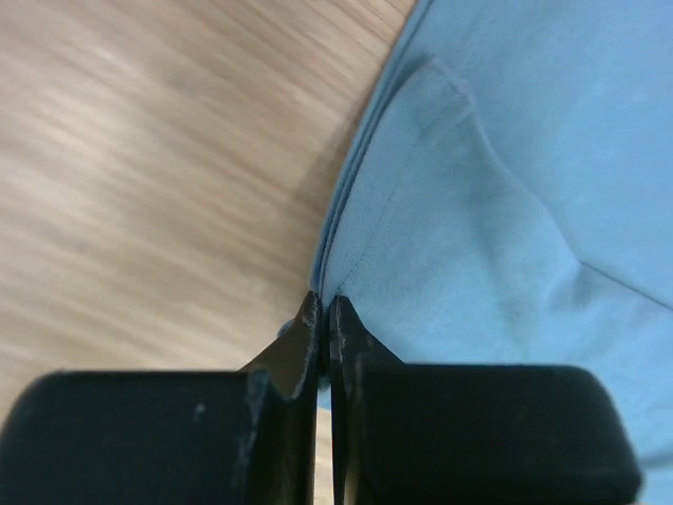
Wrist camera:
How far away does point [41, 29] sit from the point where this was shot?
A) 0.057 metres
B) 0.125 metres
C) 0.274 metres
B
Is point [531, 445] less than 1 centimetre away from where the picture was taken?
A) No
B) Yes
A
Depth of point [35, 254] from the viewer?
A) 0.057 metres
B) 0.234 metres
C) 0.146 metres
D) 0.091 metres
C
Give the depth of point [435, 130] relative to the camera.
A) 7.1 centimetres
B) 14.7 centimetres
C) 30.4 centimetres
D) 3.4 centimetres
B
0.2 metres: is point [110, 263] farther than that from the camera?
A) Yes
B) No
B
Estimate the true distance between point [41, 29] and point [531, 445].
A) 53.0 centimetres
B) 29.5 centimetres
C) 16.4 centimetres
C
